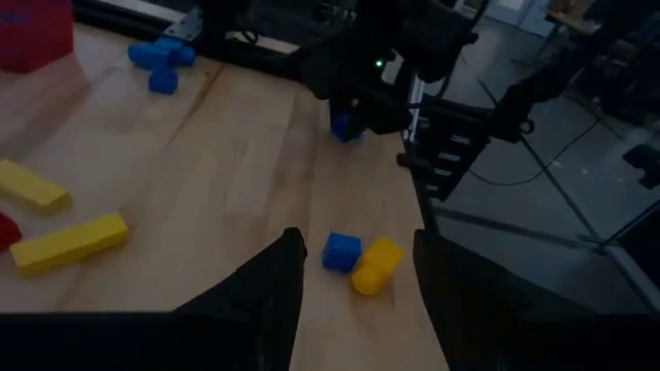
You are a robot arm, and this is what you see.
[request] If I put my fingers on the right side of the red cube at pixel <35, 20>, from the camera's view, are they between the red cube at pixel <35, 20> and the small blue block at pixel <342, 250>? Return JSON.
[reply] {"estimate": "yes"}
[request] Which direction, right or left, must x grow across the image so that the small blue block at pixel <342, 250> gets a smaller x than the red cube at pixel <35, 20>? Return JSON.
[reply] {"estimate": "left"}
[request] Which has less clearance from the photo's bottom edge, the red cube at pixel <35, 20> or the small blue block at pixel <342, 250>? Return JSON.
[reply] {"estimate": "the small blue block"}
